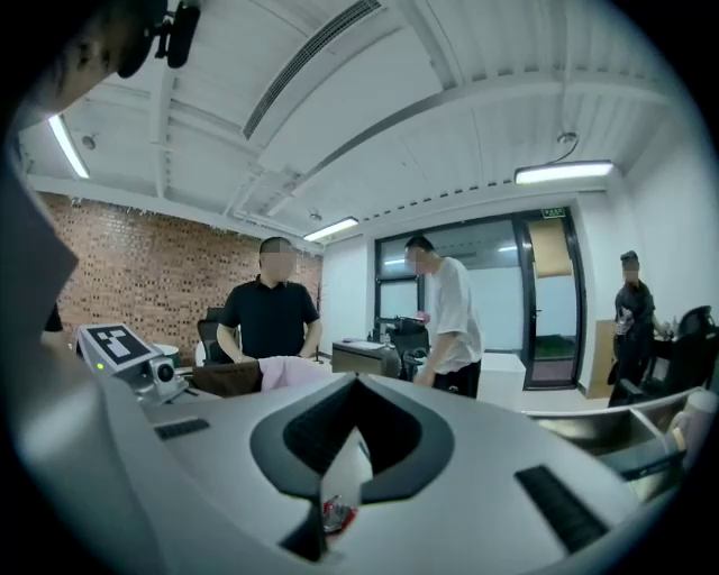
Question: ok so the spot at (x=369, y=239) and the spot at (x=402, y=130), which one is further away from the camera in this shot
Answer: The spot at (x=369, y=239)

Question: Okay, how far behind the spot at (x=206, y=301) does the spot at (x=329, y=268) sit in meters?
Answer: ~1.64 m

Question: From the camera, how far is the spot at (x=503, y=302) in meters?
Answer: ~1.99 m

Question: Quick one: depth of the spot at (x=393, y=182) in meters?
Answer: ~2.07 m

Question: Estimate the true distance between the spot at (x=503, y=302) and the spot at (x=329, y=268). (Unit: meters)
Answer: ~3.31 m

Question: Quick one: depth of the spot at (x=327, y=229) in meters?
Answer: ~2.57 m

